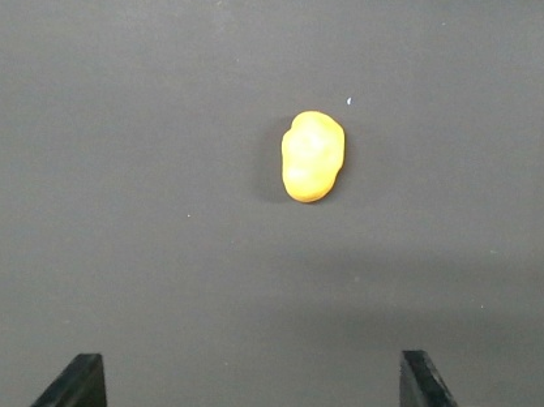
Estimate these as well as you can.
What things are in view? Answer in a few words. yellow lump, grey surface, two dark gripper fingers
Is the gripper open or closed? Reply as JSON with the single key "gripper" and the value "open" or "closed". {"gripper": "open"}
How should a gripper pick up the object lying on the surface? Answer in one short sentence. Close the fingers gently across its narrower sides and lift it slowly.
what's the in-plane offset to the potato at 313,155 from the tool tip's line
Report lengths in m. right 0.038 metres, then up 0.069 metres
